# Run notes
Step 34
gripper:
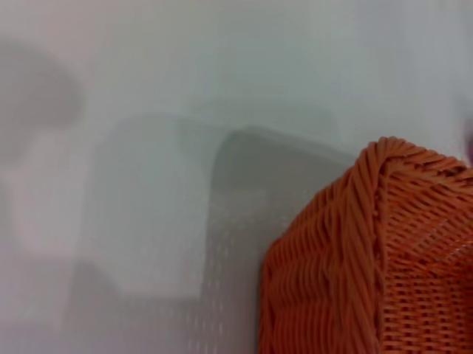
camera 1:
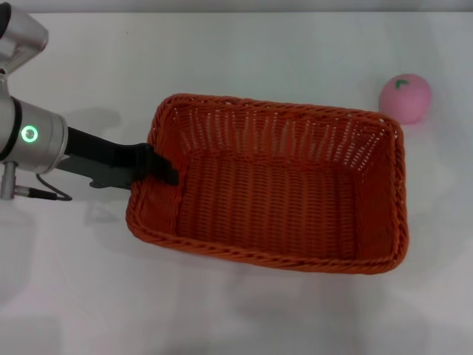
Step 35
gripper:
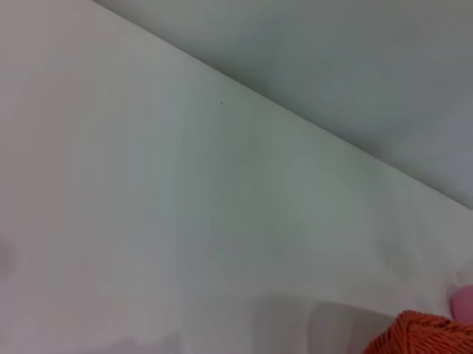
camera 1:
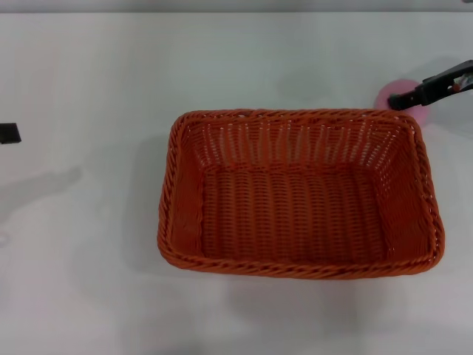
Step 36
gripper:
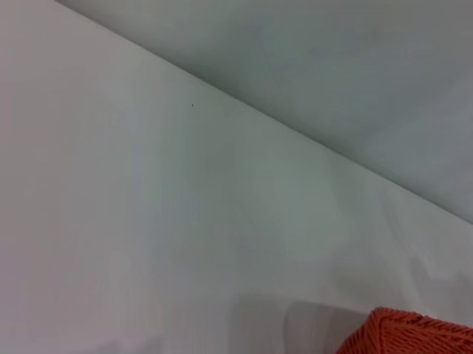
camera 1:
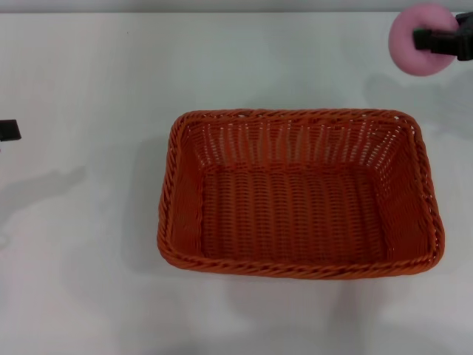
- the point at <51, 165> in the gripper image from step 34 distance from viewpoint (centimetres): 19.0
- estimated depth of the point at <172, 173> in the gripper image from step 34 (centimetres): 22.5
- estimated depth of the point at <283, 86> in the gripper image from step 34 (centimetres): 29.2
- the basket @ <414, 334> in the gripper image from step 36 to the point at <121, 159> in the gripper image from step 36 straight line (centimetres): 30.4
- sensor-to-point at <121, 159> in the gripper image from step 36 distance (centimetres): 38.2
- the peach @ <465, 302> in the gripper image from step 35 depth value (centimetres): 55.8
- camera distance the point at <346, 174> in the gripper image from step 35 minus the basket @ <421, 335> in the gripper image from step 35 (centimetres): 18.6
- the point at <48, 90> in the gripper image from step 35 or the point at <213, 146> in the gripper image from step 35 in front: point at <48, 90> in the gripper image from step 35
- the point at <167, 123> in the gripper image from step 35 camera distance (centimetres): 41.7
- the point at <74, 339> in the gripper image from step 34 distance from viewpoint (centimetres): 18.0
